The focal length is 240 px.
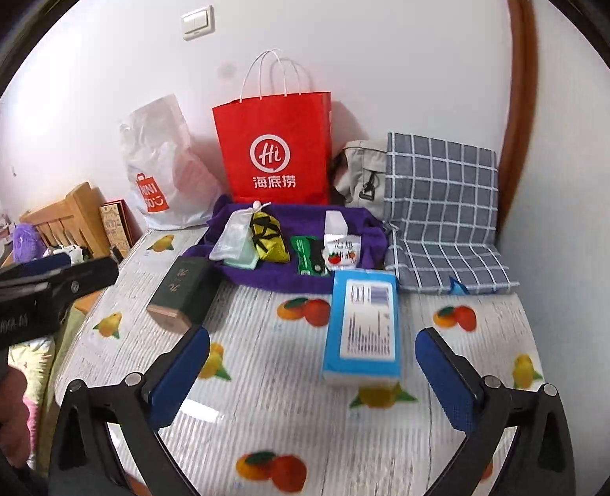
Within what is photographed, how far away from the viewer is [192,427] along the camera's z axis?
0.229 meters

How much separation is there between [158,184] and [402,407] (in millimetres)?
591

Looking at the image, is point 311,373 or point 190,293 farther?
point 190,293

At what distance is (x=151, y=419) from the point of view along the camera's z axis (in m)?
0.053

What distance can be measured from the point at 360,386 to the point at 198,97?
708 millimetres

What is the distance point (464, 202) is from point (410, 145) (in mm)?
164

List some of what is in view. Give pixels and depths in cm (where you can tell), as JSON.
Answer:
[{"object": "checked cloth", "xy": [442, 210], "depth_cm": 42.5}, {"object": "blue box", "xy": [361, 329], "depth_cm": 27.4}, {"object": "grey bag", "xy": [361, 179], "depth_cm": 50.0}, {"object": "white tissue pack", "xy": [340, 242], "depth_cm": 41.7}, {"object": "white mesh pouch", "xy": [231, 236]}, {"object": "purple towel", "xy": [268, 275], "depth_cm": 38.6}]

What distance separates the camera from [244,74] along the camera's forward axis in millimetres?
464

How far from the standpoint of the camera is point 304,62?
436 mm

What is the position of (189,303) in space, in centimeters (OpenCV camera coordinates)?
(-17.0, 8.0, 32.0)

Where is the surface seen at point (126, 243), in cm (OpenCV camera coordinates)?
(-72.7, -2.6, 79.4)

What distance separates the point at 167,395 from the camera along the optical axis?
0.216ft

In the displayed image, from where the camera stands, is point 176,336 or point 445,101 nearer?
point 176,336

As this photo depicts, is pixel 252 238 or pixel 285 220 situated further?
pixel 285 220

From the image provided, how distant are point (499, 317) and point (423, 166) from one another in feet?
1.015

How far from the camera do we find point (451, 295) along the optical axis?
361 mm

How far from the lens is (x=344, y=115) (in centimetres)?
51.0

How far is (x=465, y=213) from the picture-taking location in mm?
420
